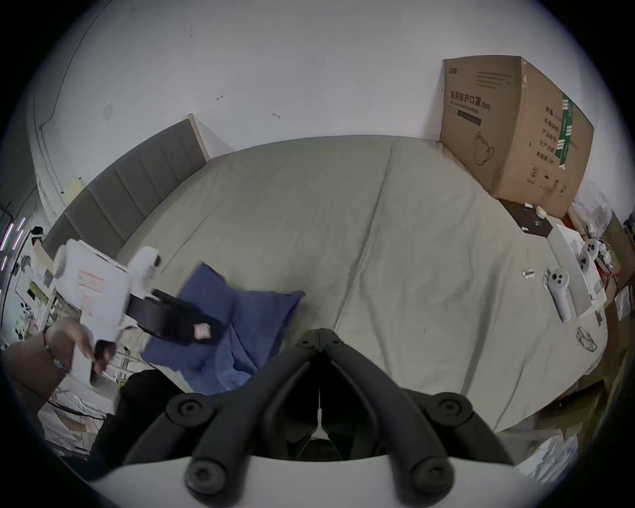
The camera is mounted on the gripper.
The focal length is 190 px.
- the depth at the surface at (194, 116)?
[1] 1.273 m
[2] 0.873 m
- 2
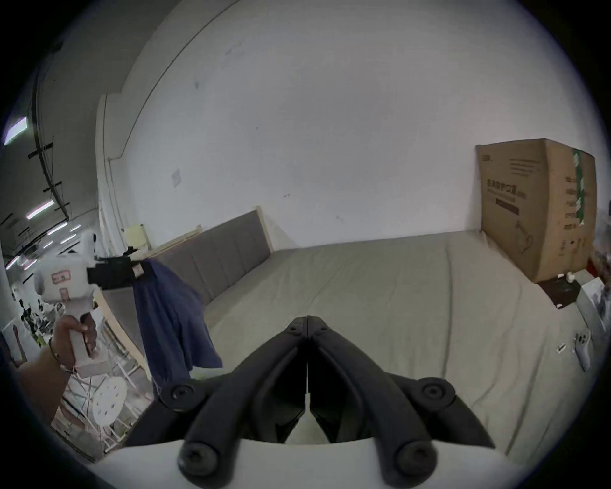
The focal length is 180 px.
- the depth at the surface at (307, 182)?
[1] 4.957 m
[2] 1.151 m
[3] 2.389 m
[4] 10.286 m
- 2
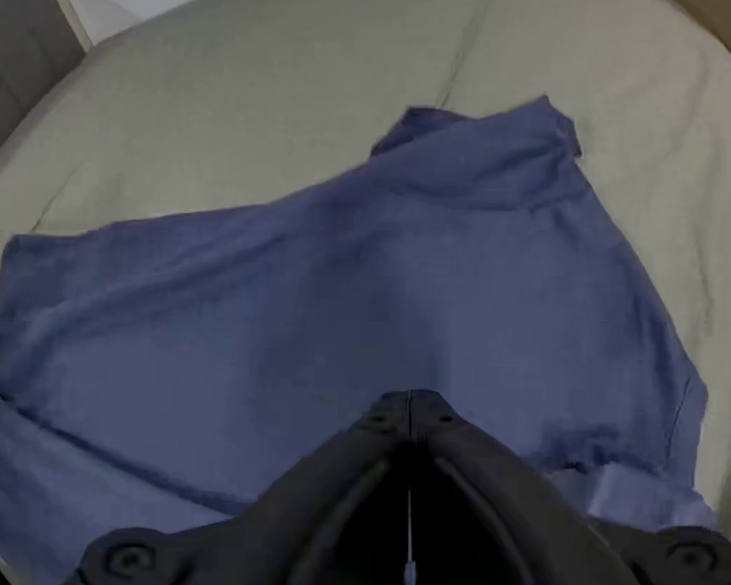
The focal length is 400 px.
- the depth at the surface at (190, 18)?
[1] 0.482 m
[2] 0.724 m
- 2
